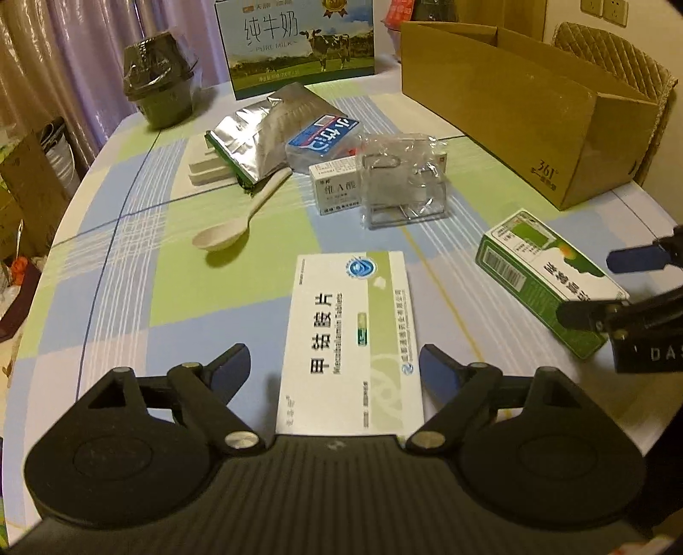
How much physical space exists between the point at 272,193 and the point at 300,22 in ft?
1.206

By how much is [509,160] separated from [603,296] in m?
0.206

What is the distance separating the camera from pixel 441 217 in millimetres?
266

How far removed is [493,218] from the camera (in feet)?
0.854

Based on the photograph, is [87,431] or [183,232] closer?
[87,431]

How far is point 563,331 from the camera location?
169mm

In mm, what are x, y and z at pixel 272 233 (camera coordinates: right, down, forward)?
(-54, -33, 270)

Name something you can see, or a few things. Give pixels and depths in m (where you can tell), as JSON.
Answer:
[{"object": "crinkled silver foil pouch", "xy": [264, 128], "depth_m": 0.316}, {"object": "pale plastic spoon", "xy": [226, 233], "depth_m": 0.272}, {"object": "checked tablecloth", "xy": [128, 256], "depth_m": 0.271}, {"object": "clear wrapped wire stand", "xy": [404, 183]}]

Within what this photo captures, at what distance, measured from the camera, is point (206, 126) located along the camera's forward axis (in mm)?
447

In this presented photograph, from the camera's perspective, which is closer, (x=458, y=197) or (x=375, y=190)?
(x=375, y=190)

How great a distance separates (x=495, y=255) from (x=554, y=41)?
0.960 metres

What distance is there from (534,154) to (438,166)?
11.8 centimetres

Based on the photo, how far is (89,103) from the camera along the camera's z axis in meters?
1.008

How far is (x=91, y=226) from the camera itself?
0.314 meters

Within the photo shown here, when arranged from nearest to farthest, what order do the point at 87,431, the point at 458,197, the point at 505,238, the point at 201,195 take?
the point at 87,431
the point at 505,238
the point at 458,197
the point at 201,195

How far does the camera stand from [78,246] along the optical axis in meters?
0.292

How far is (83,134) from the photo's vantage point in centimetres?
106.0

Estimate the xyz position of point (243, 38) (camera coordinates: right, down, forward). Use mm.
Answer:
(-158, -397, 419)
